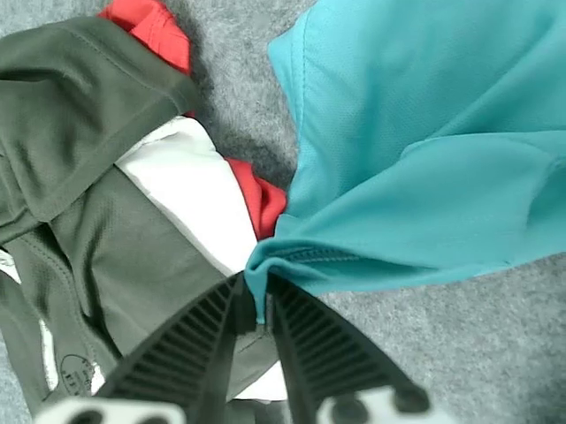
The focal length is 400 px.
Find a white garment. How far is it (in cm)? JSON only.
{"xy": [190, 198], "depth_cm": 16.7}
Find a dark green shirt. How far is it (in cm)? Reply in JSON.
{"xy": [80, 114], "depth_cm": 16.8}
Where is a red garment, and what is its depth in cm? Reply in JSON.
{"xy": [149, 22], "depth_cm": 17.6}
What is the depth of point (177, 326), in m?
0.102
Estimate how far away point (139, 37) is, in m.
0.178
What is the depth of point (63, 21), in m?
0.171
